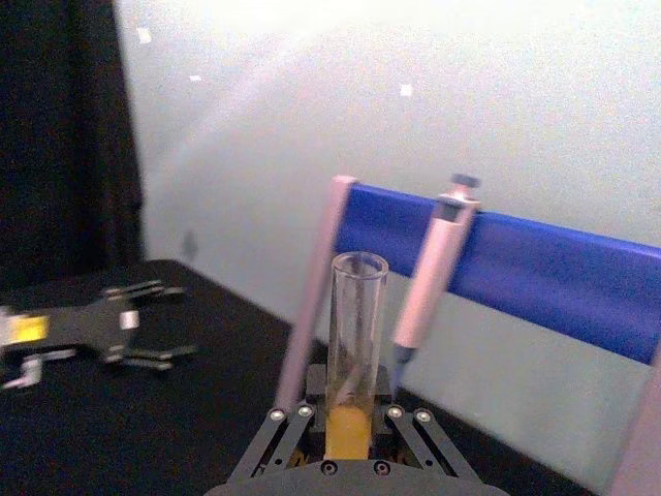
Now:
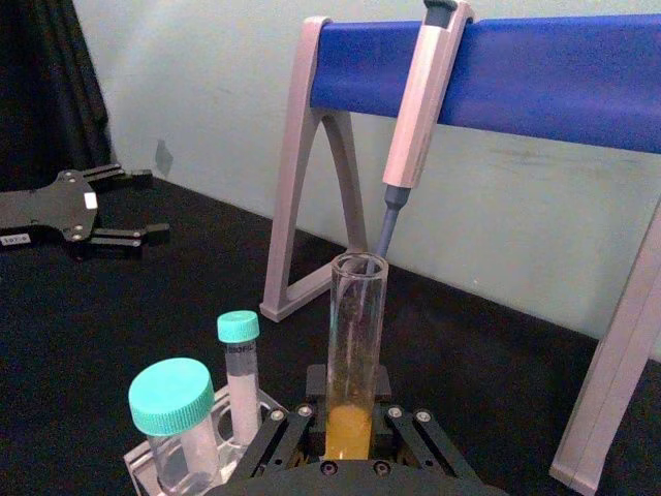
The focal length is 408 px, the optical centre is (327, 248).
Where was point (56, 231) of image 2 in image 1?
[96, 350]
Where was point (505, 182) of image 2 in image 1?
[509, 328]
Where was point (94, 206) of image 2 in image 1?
[131, 325]
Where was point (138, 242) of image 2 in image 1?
[168, 364]
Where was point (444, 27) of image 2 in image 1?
[452, 221]
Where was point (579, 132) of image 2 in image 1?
[570, 327]
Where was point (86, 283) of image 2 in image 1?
[105, 379]
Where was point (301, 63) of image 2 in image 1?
[329, 213]
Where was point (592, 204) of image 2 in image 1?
[589, 362]
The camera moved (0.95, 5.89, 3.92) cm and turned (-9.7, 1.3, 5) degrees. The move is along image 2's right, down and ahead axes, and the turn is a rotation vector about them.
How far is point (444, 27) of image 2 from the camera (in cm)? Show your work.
Same point in image 1: (452, 221)
Lens distortion: small
Without the rotation = (452, 221) rotated by (9.7, -1.3, -5) degrees = (439, 140)
Parallax in y = 140 - 27 = 113 px
Pixels from centre = 140 - 248 = -108 px
Depth = (focal length * move down - pixels from centre * move ahead) / parallax = (408 * 5.89 - (-108) * 3.92) / 113 = (2403.12 - (-423.36)) / 113 = 2826.48 / 113 = 25.0 cm
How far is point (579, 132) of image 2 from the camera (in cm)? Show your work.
Same point in image 1: (570, 327)
Lens distortion: small
Without the rotation = (570, 327) rotated by (9.7, -1.3, -5) degrees = (557, 236)
Parallax in y = 236 - 132 = 104 px
Pixels from centre = 236 - 248 = -12 px
Depth = (focal length * move down - pixels from centre * move ahead) / parallax = (408 * 5.89 - (-12) * 3.92) / 104 = (2403.12 - (-47.04)) / 104 = 2450.16 / 104 = 23.6 cm
